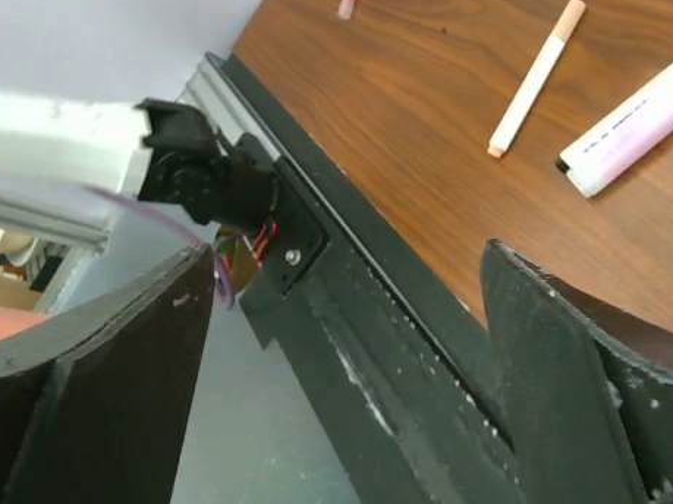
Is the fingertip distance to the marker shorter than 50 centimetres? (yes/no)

yes

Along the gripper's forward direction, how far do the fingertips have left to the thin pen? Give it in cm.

Roughly 23.4 centimetres ahead of the tips.

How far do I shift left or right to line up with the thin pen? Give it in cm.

Just about 13.1 centimetres to the right.

